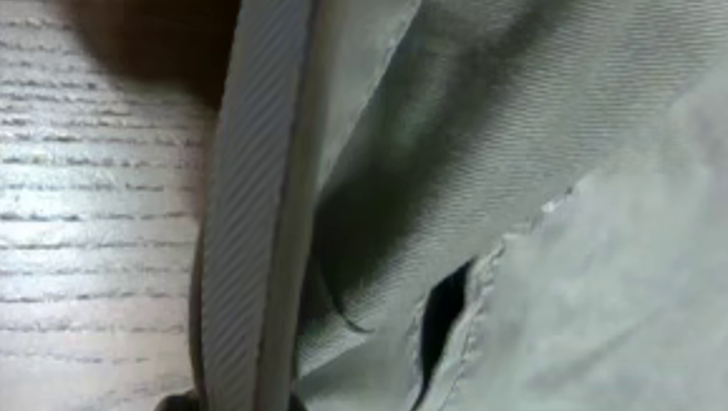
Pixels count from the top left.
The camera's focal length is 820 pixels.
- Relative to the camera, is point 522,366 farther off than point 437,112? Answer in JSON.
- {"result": true}
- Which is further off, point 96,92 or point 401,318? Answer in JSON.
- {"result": "point 401,318"}
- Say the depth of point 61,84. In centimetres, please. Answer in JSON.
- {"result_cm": 14}
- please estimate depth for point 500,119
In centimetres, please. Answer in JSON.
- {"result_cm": 16}
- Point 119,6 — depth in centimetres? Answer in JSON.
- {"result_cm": 13}
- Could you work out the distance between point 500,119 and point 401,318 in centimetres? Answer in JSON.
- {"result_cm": 6}
